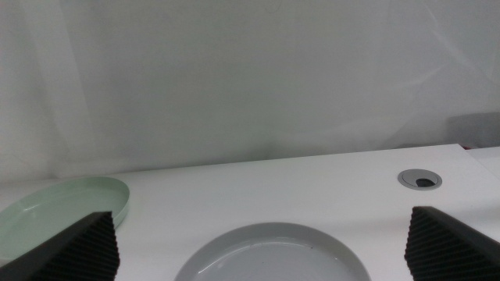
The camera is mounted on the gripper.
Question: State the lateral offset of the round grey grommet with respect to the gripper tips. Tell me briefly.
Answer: 23.0 cm right.

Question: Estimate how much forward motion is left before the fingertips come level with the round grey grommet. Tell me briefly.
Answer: Approx. 35.4 cm.

